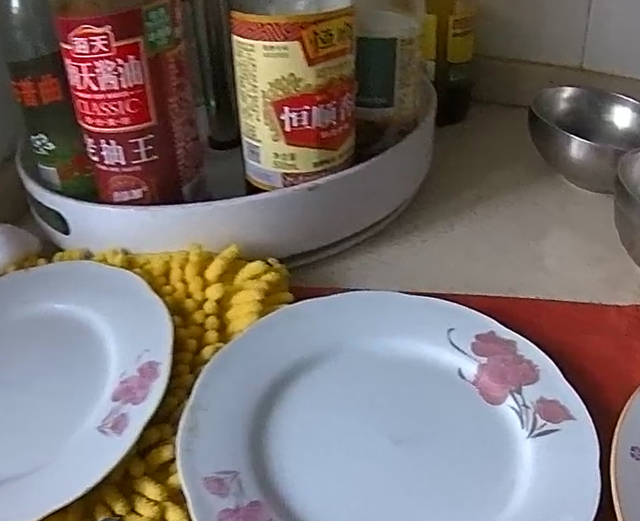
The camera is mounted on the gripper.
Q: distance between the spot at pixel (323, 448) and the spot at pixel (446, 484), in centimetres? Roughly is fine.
5

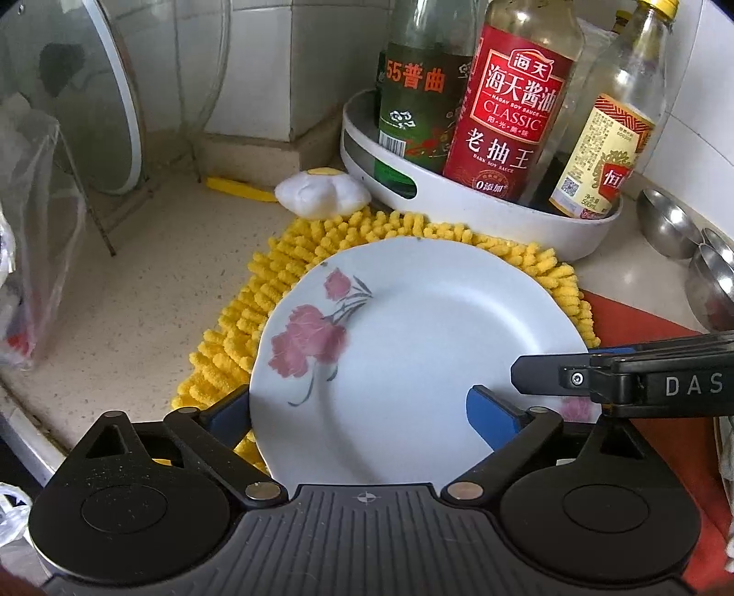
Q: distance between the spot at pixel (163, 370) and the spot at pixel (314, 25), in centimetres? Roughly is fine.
28

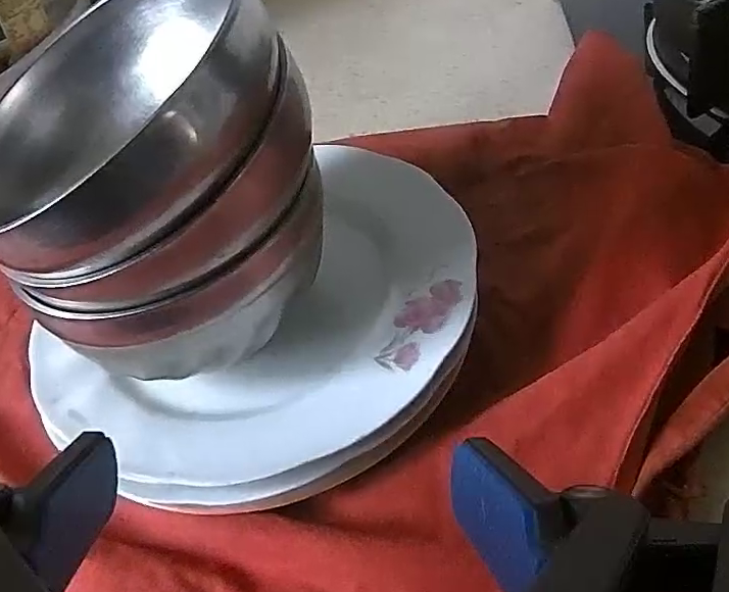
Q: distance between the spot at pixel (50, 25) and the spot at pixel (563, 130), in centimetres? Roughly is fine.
35

